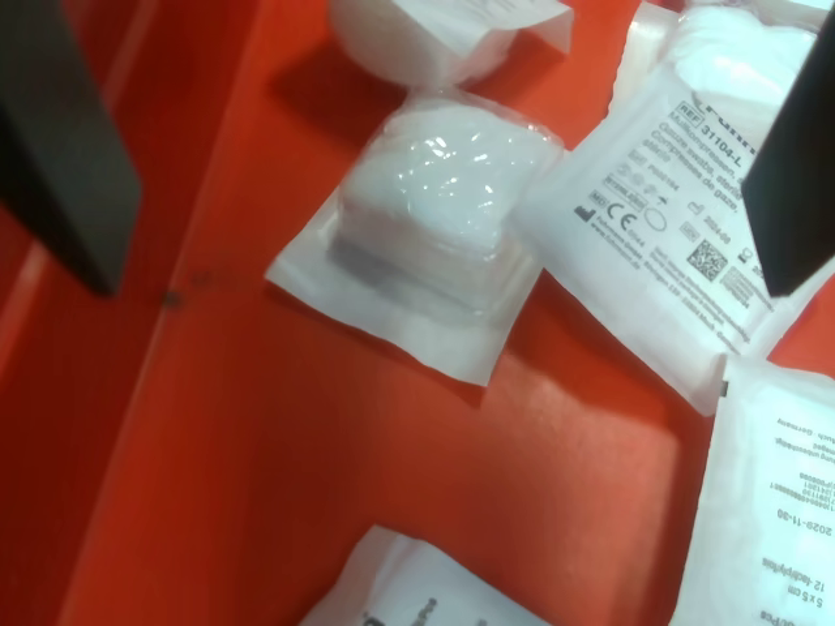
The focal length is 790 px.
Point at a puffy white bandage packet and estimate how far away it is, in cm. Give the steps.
Position in the image: (636, 224)
Opposite edges: (583, 143), (781, 336)
Size in the image = √((781 - 583)² + (336 - 143)²) = 277 px
Real size ≈ 7.0 cm
Distance = focal length × real size / size in the image = 790 × 7.0 / 277 = 20.0 cm
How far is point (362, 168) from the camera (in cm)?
21.8
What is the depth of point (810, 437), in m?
0.18
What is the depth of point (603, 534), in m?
0.19
